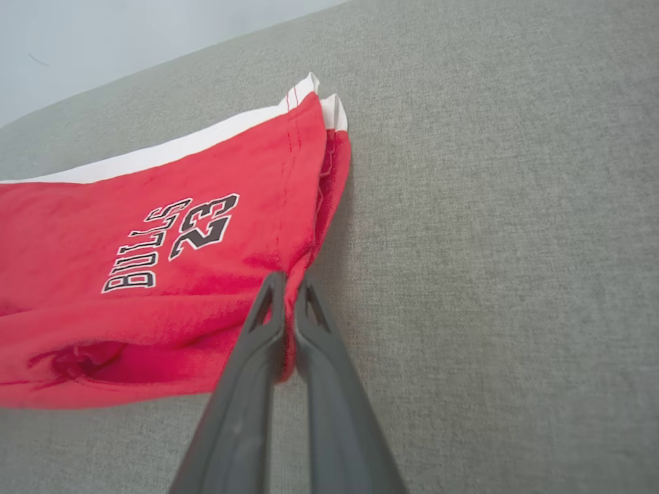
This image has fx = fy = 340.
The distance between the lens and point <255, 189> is 156 mm.
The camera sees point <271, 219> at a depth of 135 mm.
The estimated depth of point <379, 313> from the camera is 131 mm.
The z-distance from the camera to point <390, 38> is 226 mm.
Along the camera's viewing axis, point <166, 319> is 118 mm out.
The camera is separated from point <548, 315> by 117 mm.
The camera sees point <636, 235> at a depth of 121 mm.
